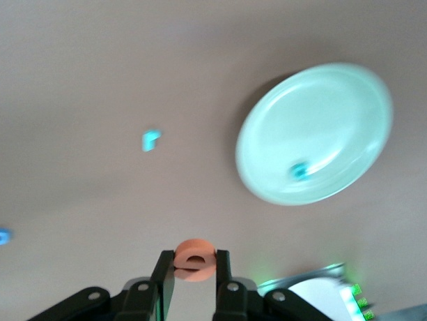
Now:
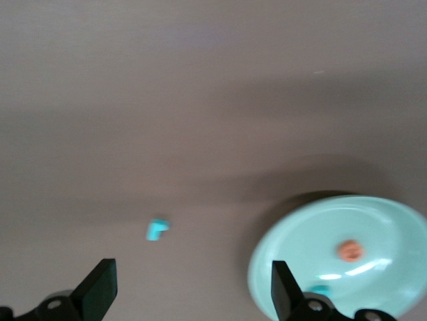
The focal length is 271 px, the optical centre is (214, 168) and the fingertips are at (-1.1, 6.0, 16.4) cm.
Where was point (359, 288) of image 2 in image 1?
[336, 155]
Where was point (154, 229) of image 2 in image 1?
[148, 140]
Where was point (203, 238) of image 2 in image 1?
[193, 138]
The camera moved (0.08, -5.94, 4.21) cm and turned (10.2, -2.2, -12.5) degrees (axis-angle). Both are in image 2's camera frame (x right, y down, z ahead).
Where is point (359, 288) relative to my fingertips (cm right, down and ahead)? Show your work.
In image 1: (336, 155)
Lens distortion: small
With the camera's turn undone = (336, 155) rotated by (-10.2, 2.2, 12.5) degrees = (345, 232)
Disparity in y = 232 - 288 = -56 px
Pixels from centre = 232 - 168 = 64 px
Depth = (focal length * move down - pixels from centre * move ahead) / disparity = (271 * (-5.94) - 64 * 4.21) / (-56) = (-1609.74 - 269.44) / (-56) = -1879.18 / (-56) = 33.6 cm
Right of the camera ~ 18.2 cm
Down from the camera ~ 15.1 cm
Offset = (right, down, depth) - fingertips = (18.2, 15.1, 33.6) - (-1.1, 6.0, 16.4) = (19.3, 9.1, 17.2) cm
If I closed now, would that point be between the fingertips? no
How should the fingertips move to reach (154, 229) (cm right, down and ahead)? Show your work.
In image 1: (148, 140)
Lens distortion: small
With the camera's turn undone = (148, 140) rotated by (-10.2, 2.2, 12.5) degrees = (162, 176)
Disparity in y = 176 - 229 = -53 px
Pixels from centre = 176 - 168 = 8 px
Depth = (focal length * move down - pixels from centre * move ahead) / disparity = (271 * (-5.94) - 8 * 4.21) / (-53) = (-1609.74 - 33.68) / (-53) = -1643.42 / (-53) = 31.0 cm
Right of the camera = (x - centre x) * depth / focal length = (154 - 214) * 31.0 / 271 = -6.9 cm
Down from the camera = (y - centre y) * depth / focal length = (229 - 168) * 31.0 / 271 = 7.0 cm
Offset = (right, down, depth) - fingertips = (-6.9, 7.0, 31.0) - (-1.1, 6.0, 16.4) = (-5.8, 1.0, 14.6) cm
If I closed now, would that point be between the fingertips? no
